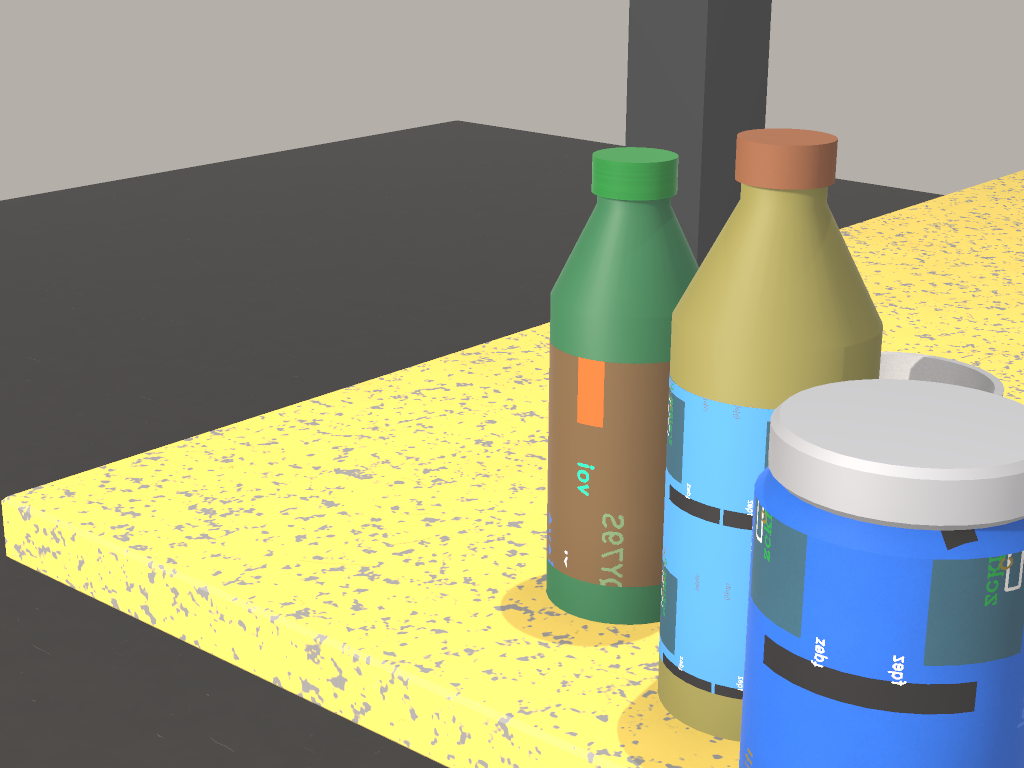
<question>Guess how far the bottle at (614, 391) is from the lens.</question>
<answer>0.589 metres</answer>
<question>What distance is there between pixel (794, 547) and the bottle at (614, 391)?</question>
<answer>0.195 metres</answer>
<question>How far is pixel (224, 539) to pixel (746, 475)?</question>
<answer>0.260 metres</answer>
<question>how far away is pixel (224, 539) from the camera in this shot</question>
<answer>0.687 metres</answer>
<question>In this picture, how far from the camera is pixel (327, 711)?</question>
<answer>2.269 metres</answer>
<question>Which of pixel (794, 547) and pixel (415, 356) is at the greater distance from the camera?</question>
<answer>Pixel (415, 356)</answer>
<question>So how far away from us is pixel (746, 475) in this picture?</question>
<answer>0.510 metres</answer>
<question>Give me the depth of pixel (953, 220).</question>
<answer>1.259 metres</answer>
